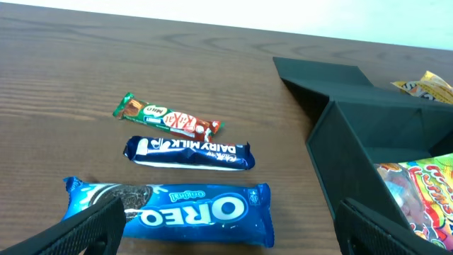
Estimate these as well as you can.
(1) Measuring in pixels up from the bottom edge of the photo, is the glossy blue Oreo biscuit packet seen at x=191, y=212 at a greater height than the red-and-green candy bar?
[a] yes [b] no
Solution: [b]
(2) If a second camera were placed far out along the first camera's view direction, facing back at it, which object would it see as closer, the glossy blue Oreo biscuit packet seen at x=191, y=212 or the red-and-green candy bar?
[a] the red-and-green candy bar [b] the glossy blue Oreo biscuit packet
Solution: [a]
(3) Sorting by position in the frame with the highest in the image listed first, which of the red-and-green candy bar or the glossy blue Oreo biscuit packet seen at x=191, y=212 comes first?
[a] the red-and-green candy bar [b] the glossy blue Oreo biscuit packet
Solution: [a]
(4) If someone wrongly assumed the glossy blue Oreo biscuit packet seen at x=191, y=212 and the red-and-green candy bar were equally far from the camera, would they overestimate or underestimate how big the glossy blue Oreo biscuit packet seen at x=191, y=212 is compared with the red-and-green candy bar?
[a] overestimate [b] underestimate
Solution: [a]
